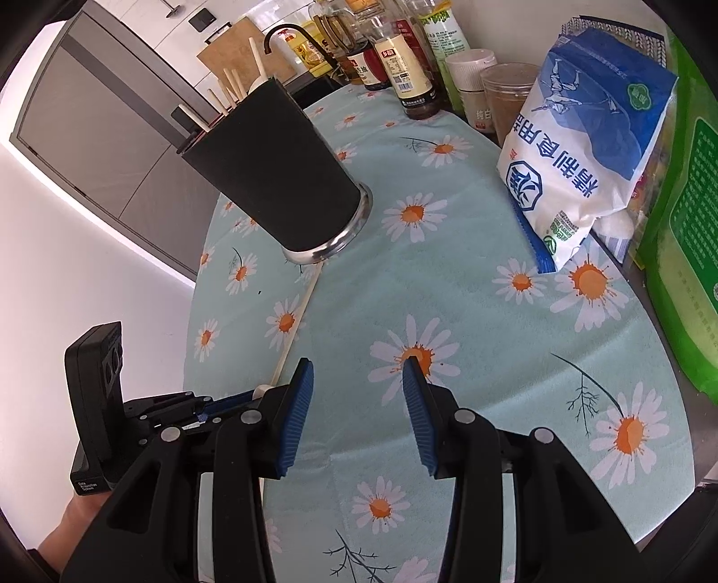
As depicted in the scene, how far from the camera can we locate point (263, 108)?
16.1 centimetres

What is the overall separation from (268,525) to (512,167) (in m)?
0.349

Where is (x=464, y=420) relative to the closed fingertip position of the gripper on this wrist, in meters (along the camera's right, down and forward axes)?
(0.032, 0.001, -0.055)

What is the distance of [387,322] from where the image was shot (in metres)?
0.204

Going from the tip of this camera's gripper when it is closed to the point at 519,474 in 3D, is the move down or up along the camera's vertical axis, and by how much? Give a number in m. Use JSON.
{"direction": "down", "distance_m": 0.017}

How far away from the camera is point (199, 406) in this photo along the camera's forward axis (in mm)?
194

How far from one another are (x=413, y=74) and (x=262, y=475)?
39.4 cm

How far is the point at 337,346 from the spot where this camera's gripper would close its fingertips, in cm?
8.9

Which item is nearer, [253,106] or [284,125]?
[253,106]

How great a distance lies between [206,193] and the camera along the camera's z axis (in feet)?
3.908

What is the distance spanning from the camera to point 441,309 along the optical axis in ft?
0.614

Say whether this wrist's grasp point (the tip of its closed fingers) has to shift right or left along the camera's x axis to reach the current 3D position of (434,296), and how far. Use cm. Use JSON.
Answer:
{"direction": "right", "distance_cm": 5.6}

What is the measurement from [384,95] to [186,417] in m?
0.560

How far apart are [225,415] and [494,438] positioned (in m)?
0.187

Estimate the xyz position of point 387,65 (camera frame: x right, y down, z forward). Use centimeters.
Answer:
(3.9, -29.0, 25.1)

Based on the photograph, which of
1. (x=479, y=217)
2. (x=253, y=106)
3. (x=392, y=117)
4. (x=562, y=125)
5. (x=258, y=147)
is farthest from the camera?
(x=392, y=117)

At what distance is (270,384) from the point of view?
232 mm

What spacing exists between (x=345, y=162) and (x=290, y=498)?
385 mm

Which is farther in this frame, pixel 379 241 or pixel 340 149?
pixel 340 149

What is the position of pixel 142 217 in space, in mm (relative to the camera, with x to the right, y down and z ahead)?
(-1189, -449, 1151)

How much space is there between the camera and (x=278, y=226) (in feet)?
0.815

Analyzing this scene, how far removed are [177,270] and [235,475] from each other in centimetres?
185.3

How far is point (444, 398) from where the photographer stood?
0.089 metres

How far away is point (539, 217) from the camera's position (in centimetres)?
15.6

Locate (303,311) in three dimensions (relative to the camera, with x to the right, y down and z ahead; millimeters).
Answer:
(-49, 12, 253)

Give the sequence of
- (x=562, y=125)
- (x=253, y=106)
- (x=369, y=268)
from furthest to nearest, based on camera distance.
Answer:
(x=369, y=268) → (x=253, y=106) → (x=562, y=125)

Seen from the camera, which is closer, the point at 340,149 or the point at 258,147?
the point at 258,147
